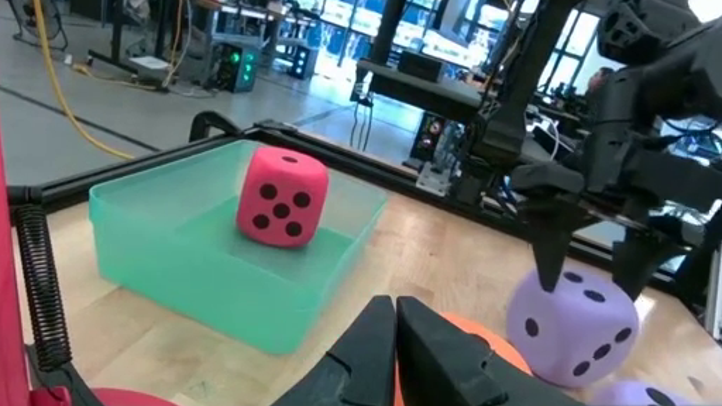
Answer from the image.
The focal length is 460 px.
To reach the translucent green tray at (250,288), the hand has to go left.
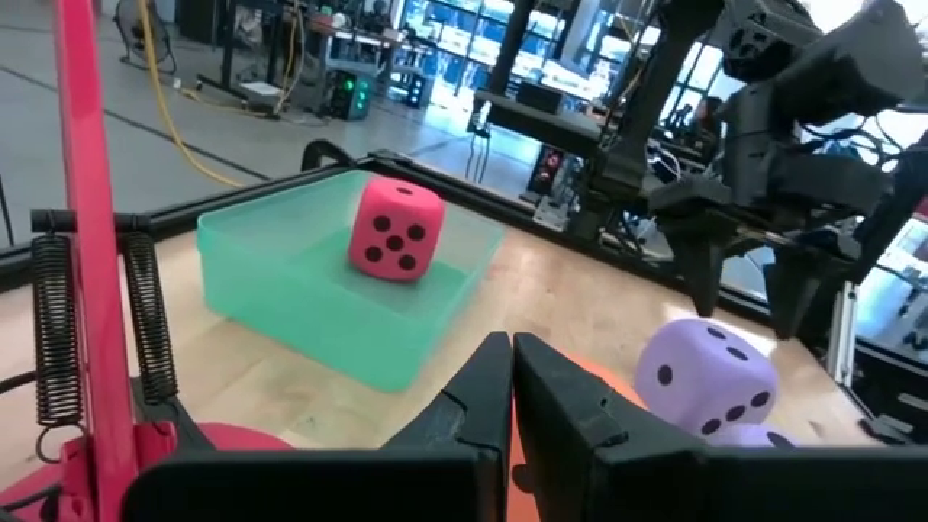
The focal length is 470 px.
To reach the red die, the hand has to go left.
